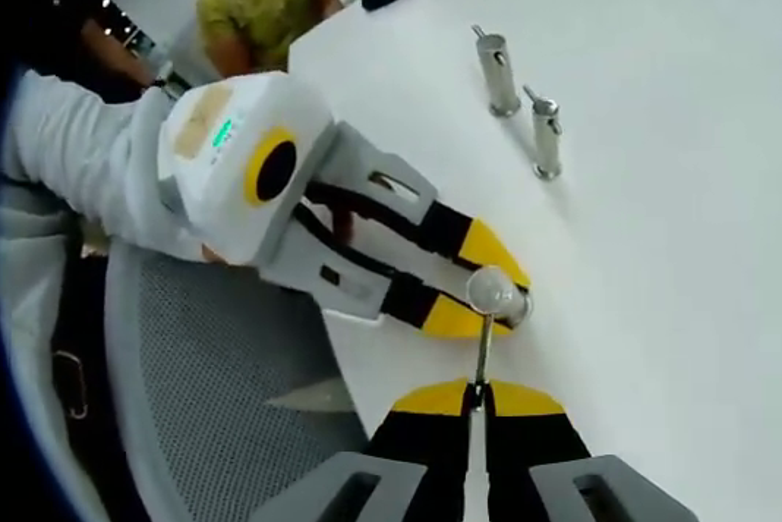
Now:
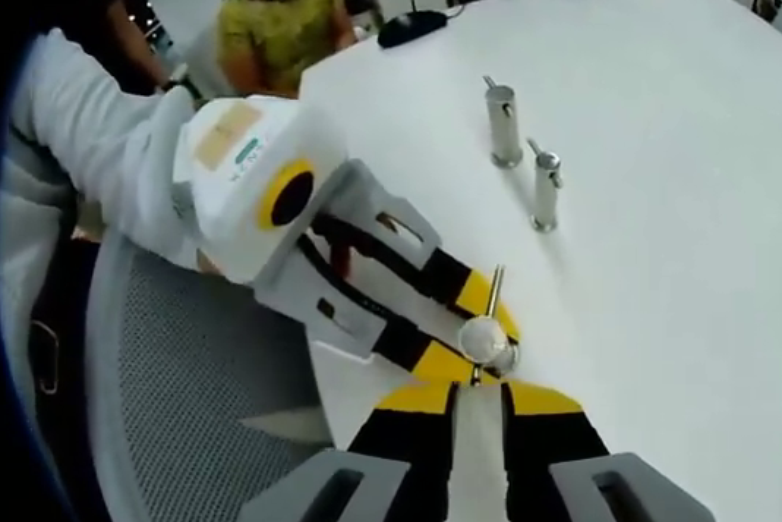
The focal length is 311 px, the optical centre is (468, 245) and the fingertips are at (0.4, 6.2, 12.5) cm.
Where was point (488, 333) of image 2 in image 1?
[496, 283]
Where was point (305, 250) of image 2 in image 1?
[302, 220]
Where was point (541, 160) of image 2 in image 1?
[538, 107]
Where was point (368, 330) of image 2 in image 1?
[374, 291]
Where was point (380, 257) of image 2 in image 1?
[378, 217]
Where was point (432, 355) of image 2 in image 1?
[440, 310]
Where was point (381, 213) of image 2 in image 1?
[373, 172]
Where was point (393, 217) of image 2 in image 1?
[386, 175]
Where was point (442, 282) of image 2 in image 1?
[444, 235]
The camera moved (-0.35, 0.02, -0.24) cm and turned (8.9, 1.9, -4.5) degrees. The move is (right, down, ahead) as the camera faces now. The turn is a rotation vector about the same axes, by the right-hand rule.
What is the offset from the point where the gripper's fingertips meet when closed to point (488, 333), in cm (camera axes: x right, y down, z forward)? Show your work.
Same point in image 1: (496, 283)
Lens distortion: small
Without the rotation = (496, 283) rotated by (-8.9, -1.9, 4.5) degrees = (481, 335)
Parallax in x = 481 − 488 = -7 px, too small to triangulate
Estimated depth ≈ 11.8 cm
Right of the camera = (x − centre x) × depth ÷ focal length = (488 − 468) × 11.8 ÷ 311 = 0.8 cm
Down from the camera = (y − centre y) × depth ÷ focal length = (333 − 245) × 11.8 ÷ 311 = 3.3 cm
Offset = (right, down, depth) − fingertips = (0.8, 3.3, 11.8) − (0.4, 6.2, 12.5) = (0.4, -2.9, -0.7) cm
Between the fingers? no
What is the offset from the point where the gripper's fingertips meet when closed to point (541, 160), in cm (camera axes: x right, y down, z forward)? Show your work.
Same point in image 1: (538, 107)
Lens distortion: too large to triangulate
Estimated depth ≈ 15.4 cm
Right of the camera ≈ 3.8 cm
Down from the camera ≈ -4.4 cm
Offset = (right, down, depth) − fingertips = (3.8, -4.4, 15.4) − (0.4, 6.2, 12.5) = (3.4, -10.6, 2.9) cm
Between the fingers? no
